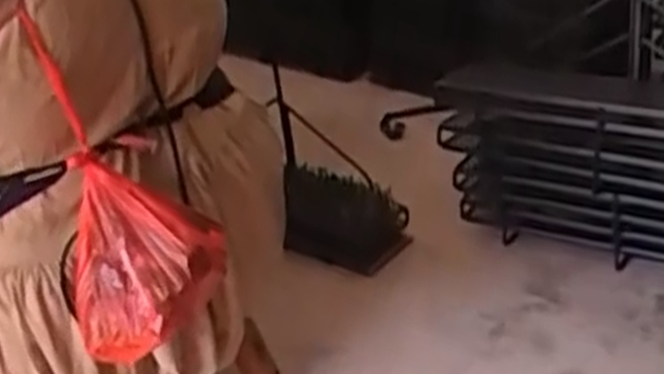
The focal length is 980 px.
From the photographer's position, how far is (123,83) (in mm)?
1102

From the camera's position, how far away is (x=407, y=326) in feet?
5.63

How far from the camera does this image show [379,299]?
1.84 m

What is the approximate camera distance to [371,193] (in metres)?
1.94

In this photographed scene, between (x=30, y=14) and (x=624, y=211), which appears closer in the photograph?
(x=30, y=14)

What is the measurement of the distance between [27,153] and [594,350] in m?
0.97

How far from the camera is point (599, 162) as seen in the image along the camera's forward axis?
1.60 m

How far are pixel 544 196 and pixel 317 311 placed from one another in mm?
463

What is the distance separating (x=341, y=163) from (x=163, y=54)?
2.977 feet

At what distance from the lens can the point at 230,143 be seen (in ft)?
4.08

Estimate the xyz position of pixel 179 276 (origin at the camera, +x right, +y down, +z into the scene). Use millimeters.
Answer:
(-158, 92, 1024)

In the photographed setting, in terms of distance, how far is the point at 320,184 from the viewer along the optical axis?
76.47 inches

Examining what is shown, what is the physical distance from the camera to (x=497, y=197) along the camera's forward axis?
1.83 metres

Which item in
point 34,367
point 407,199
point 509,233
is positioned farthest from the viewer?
point 407,199

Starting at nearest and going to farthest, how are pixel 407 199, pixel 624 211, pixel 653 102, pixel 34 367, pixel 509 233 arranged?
pixel 34 367
pixel 653 102
pixel 624 211
pixel 509 233
pixel 407 199

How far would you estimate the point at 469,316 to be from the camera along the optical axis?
68.40 inches

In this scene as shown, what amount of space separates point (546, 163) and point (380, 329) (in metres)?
0.41

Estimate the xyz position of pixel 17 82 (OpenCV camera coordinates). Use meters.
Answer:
(-0.322, -0.108, 1.017)

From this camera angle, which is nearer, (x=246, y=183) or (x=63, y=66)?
(x=63, y=66)

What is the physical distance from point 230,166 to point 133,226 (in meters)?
0.25

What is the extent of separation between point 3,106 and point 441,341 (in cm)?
89.0

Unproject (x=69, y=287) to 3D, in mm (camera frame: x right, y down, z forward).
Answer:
(-295, 113, 1116)

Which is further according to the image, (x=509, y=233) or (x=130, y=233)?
(x=509, y=233)
